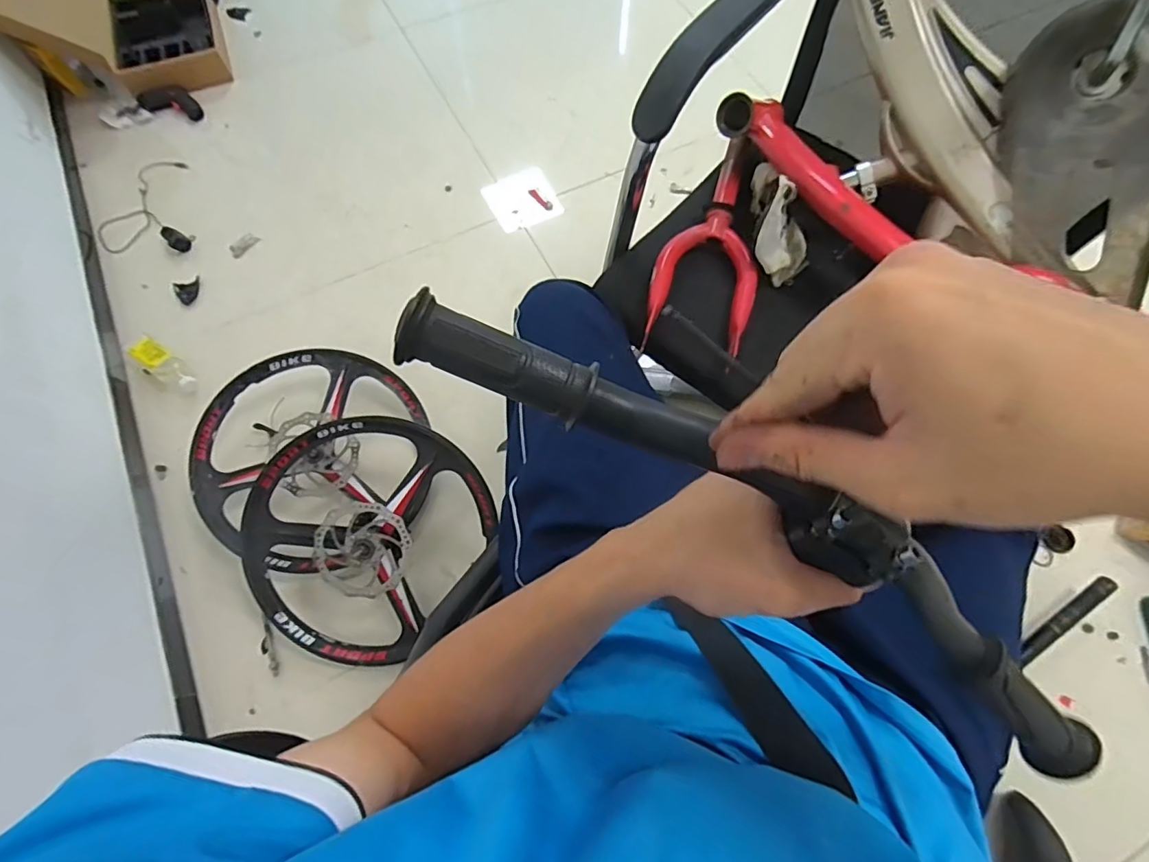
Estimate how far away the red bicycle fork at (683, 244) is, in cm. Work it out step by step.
Edges: (743, 135), (644, 351)
Real span ≈ 29.2 cm
Span in the image = √((743 - 644)² + (351 - 135)²) = 238 px
Focal length ≈ 540 px
Distance from the camera = focal length × real span / span in the image = 540 × 29.2 / 238 = 66.3 cm
